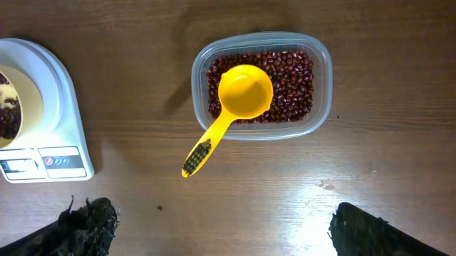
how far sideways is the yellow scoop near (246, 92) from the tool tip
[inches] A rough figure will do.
Just about 1 inch right.
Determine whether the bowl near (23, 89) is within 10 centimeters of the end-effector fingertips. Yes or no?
no
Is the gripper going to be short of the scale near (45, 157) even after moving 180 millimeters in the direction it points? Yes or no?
yes
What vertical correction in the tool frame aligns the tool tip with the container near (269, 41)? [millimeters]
It's 52 millimeters up.
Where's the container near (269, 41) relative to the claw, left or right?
Hmm, right.
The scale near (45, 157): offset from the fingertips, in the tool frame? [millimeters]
Move 290 millimeters left, 124 millimeters down and 238 millimeters forward.
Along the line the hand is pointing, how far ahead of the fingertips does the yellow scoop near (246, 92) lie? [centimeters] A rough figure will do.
That'd be 20 centimeters.
